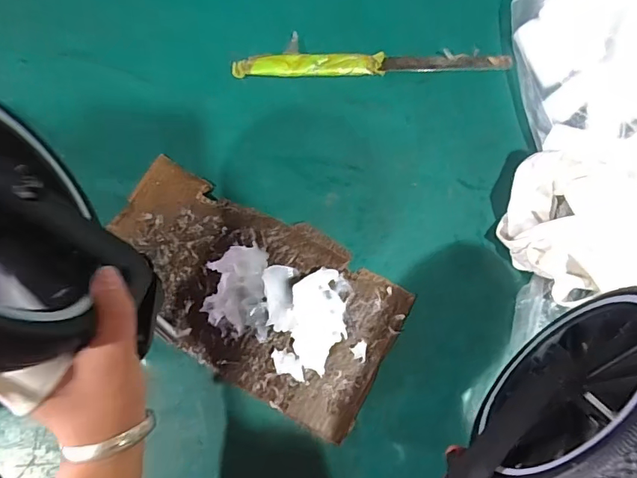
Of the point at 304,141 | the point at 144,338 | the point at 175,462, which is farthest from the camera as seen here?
the point at 304,141

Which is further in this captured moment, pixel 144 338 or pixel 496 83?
pixel 496 83

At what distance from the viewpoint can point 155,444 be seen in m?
0.413

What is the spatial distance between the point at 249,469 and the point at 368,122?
0.359 meters

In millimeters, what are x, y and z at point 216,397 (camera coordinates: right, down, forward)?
(-96, 148, 425)

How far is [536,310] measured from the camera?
0.419 m

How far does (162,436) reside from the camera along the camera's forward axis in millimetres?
415

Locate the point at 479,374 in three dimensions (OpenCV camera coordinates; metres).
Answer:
(0.150, 0.125, 0.420)

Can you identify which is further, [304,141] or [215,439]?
[304,141]

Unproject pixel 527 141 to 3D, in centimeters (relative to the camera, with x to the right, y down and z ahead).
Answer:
(21.9, -10.2, 47.3)

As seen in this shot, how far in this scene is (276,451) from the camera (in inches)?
16.42

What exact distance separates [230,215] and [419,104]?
0.231 meters

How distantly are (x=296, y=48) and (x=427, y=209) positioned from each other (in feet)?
0.736

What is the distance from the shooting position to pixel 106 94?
18.98 inches

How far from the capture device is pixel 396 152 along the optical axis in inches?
18.56

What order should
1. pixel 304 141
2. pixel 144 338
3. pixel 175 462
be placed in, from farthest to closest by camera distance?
pixel 304 141 → pixel 175 462 → pixel 144 338

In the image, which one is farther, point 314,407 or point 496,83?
point 496,83

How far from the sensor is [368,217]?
1.513 ft

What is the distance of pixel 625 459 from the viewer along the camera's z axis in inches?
8.34

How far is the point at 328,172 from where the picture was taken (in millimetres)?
470

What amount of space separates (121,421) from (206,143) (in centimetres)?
28.6

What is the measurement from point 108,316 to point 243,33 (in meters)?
0.370

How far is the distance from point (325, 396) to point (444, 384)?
0.110 m
